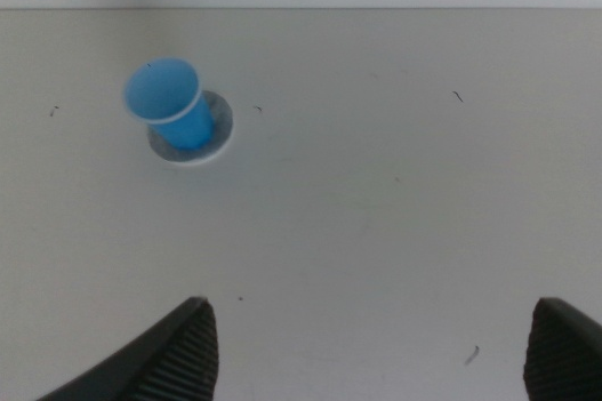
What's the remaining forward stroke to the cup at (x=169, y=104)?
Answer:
38 cm
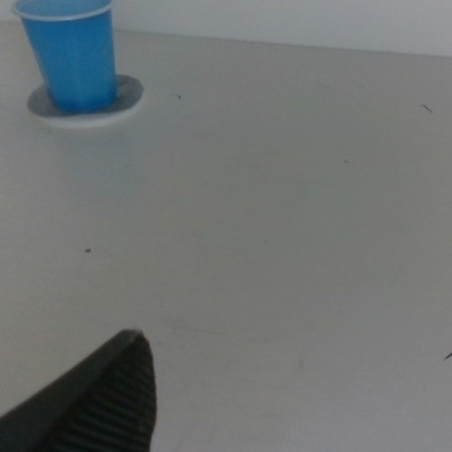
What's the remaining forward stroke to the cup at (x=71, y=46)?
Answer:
36 cm
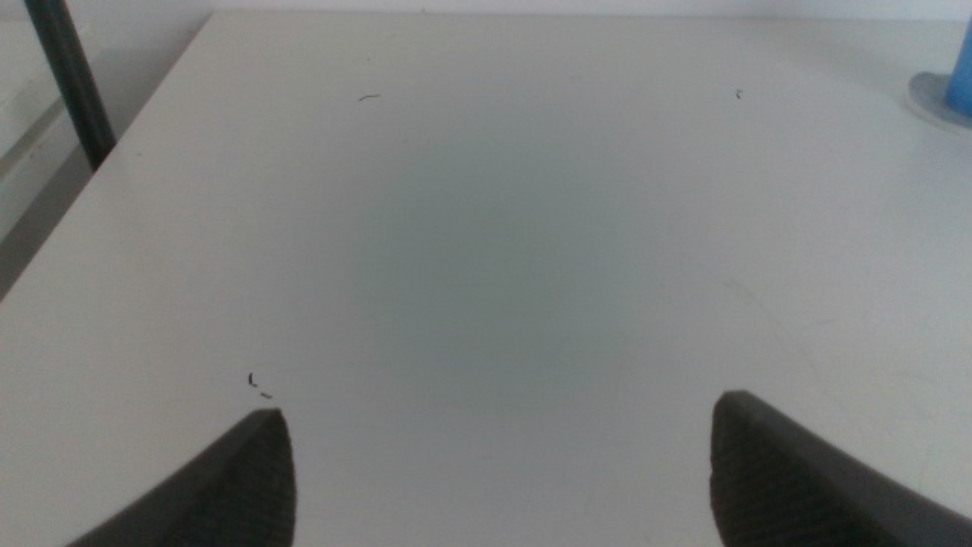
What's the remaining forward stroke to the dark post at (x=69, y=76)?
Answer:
30 cm
